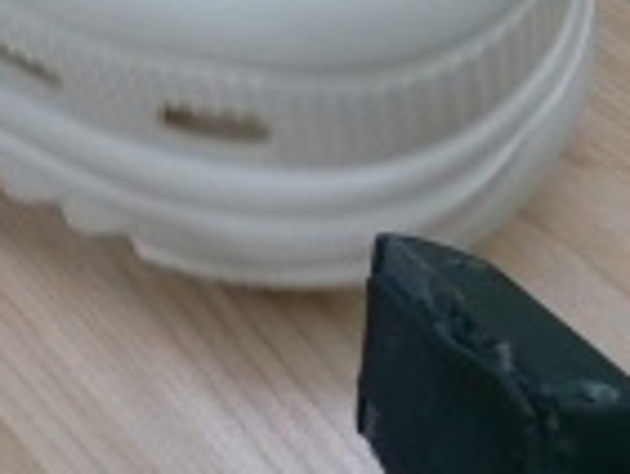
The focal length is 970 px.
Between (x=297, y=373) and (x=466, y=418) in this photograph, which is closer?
(x=466, y=418)

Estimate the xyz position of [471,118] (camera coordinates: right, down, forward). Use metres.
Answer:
(0.023, -0.018, 0.160)

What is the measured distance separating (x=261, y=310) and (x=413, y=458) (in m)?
0.10

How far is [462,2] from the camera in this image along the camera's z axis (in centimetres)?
14.6

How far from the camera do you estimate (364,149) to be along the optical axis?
155mm

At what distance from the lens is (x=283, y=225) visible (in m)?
0.16

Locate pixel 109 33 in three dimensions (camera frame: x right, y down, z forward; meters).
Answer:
(-0.030, -0.030, 0.141)

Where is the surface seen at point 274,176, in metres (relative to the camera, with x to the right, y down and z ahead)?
(-0.007, -0.010, 0.156)

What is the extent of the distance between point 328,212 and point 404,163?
0.01 meters

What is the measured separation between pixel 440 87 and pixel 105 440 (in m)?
0.08

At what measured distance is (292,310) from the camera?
0.19 meters

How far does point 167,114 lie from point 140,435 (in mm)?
61

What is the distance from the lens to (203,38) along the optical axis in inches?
5.52

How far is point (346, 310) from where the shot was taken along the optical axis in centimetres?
18.7

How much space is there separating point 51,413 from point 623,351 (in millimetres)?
101

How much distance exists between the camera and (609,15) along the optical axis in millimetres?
218

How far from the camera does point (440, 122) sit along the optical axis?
15.7 cm

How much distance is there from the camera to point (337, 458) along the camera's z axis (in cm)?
17.3

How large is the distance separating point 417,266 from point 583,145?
114 mm
